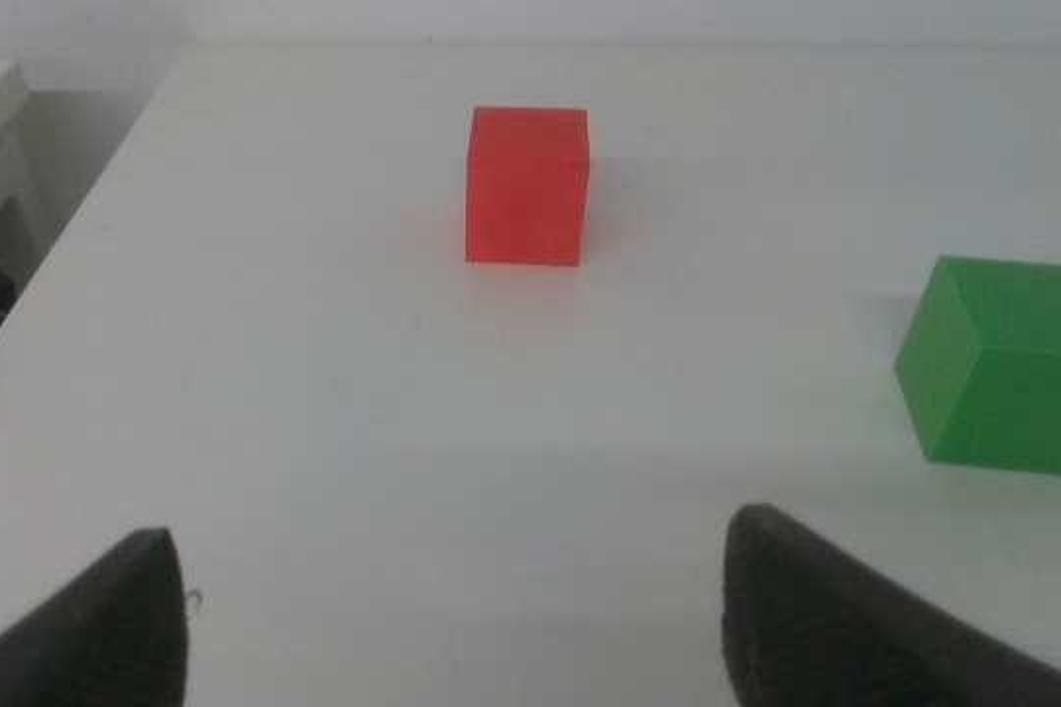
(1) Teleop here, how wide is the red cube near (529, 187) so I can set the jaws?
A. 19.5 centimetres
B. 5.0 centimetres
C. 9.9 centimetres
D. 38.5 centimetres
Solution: B.
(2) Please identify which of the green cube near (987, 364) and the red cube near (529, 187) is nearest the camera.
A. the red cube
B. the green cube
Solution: B.
